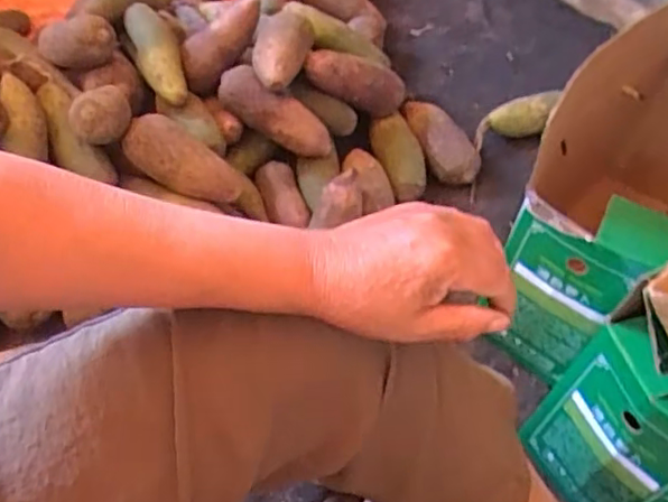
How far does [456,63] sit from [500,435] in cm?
79.6

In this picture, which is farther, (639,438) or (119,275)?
(639,438)

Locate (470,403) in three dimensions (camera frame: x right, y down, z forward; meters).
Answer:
(0.095, 0.107, 0.508)

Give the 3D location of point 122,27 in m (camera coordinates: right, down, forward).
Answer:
(-0.287, -0.304, 0.884)

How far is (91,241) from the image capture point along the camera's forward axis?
337 millimetres

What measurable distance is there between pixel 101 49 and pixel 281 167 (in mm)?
282

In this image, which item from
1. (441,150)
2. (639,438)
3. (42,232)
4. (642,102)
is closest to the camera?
(42,232)

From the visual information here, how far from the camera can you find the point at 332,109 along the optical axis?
93.4 centimetres

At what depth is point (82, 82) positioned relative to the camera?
0.840 meters

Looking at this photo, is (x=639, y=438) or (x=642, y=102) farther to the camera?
(x=642, y=102)

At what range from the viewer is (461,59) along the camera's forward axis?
1179mm

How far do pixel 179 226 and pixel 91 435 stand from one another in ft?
0.432

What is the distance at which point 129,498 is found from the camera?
38.6 centimetres

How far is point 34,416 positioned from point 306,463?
17.8cm

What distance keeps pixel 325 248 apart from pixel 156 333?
112 millimetres

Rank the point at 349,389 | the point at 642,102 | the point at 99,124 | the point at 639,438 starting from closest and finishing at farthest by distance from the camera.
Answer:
the point at 349,389
the point at 639,438
the point at 99,124
the point at 642,102

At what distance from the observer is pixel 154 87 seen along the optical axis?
833 millimetres

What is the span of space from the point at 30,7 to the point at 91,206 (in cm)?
90.1

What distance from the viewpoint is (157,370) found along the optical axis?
39.0cm

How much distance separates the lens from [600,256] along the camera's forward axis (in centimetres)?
65.4

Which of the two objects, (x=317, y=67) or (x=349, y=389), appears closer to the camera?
(x=349, y=389)

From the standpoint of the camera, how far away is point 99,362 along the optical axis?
1.296ft

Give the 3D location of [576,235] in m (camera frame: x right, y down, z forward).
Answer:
(0.221, -0.016, 0.657)
